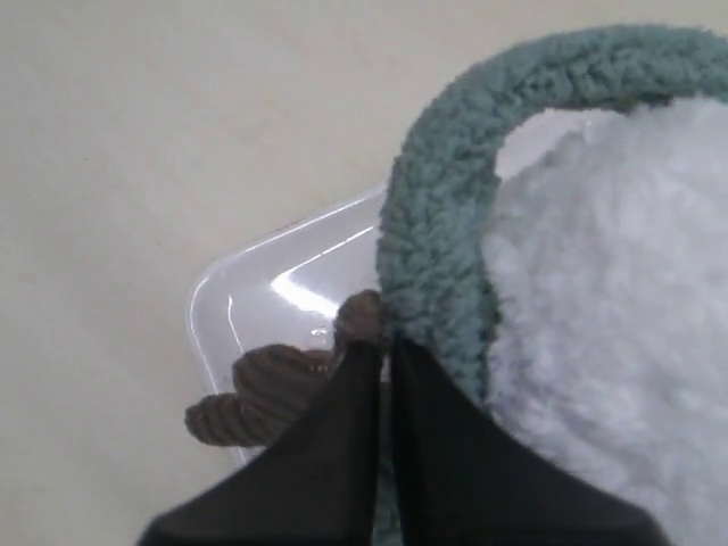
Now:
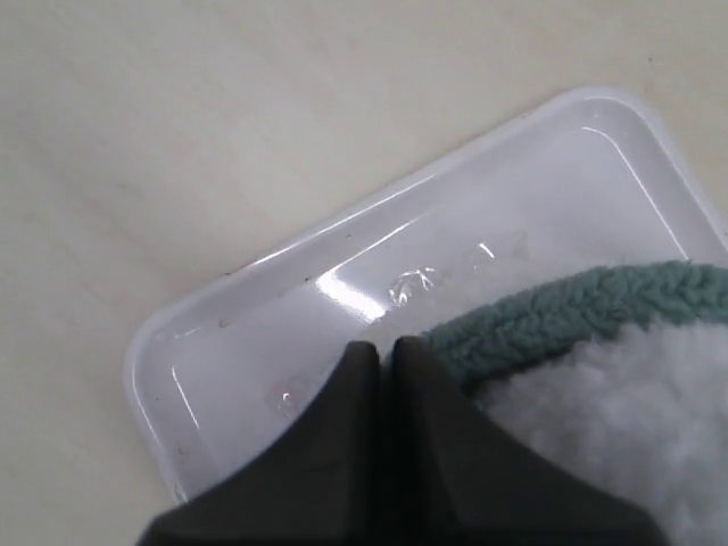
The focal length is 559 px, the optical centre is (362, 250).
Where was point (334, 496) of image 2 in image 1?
on the gripper
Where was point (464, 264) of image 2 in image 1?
hidden
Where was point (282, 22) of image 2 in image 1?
[338, 40]
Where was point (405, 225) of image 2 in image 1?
hidden
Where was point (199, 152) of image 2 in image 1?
[263, 136]
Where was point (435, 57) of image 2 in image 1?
[463, 68]
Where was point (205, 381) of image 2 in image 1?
[254, 321]
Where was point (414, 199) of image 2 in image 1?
hidden
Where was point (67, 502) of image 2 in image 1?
[124, 420]
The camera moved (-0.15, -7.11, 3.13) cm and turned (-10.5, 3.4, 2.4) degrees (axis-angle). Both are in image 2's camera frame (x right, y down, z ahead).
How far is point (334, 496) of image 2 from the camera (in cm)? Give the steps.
Same point in image 1: it moves with the camera, so can't triangulate
Depth by eye ≈ 6.1 cm
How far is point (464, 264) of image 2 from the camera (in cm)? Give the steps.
Same point in image 1: hidden, so can't triangulate
Depth by eye ≈ 25.5 cm
